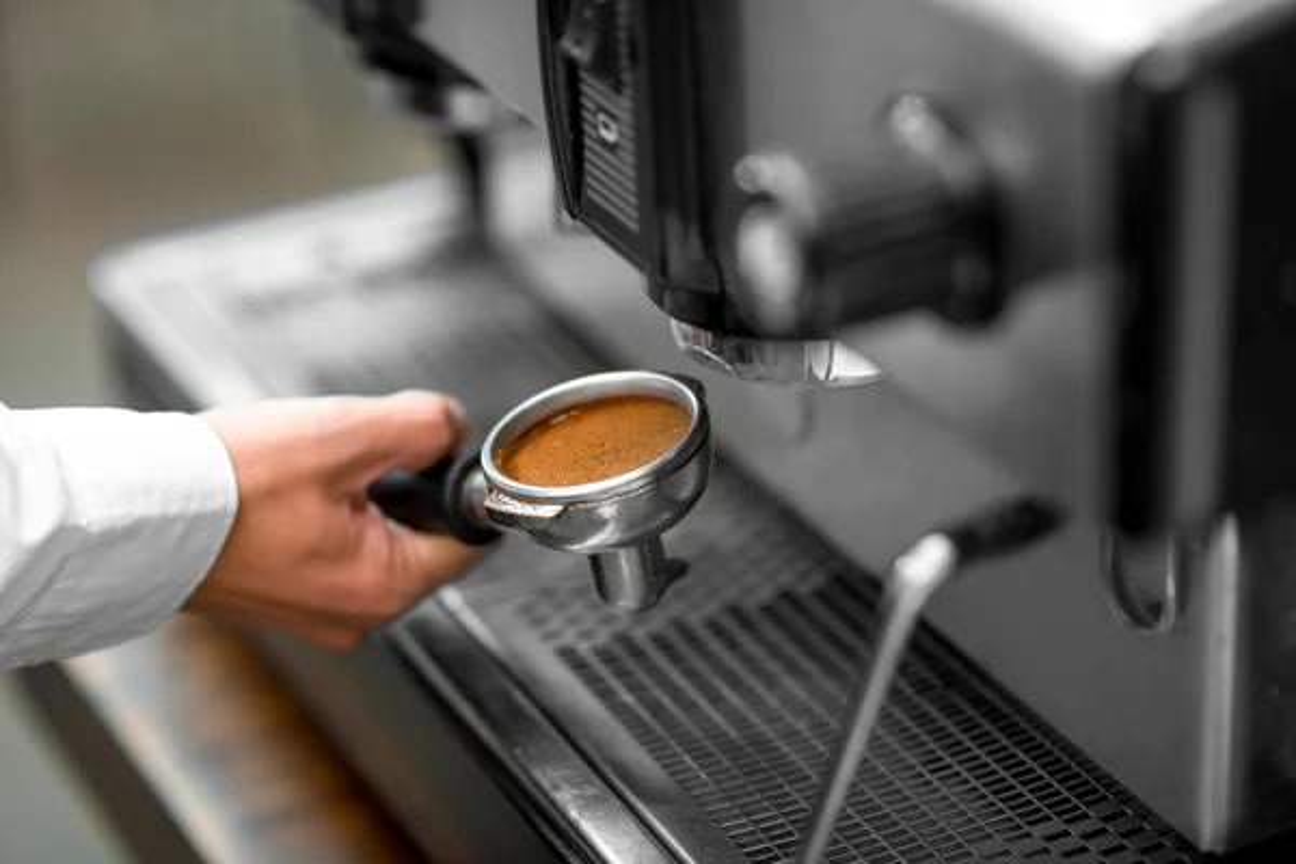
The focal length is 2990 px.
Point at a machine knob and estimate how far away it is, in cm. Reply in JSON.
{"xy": [867, 232], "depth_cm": 92.2}
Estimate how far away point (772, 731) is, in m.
1.24
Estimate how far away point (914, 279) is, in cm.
92.9
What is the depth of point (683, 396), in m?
1.19
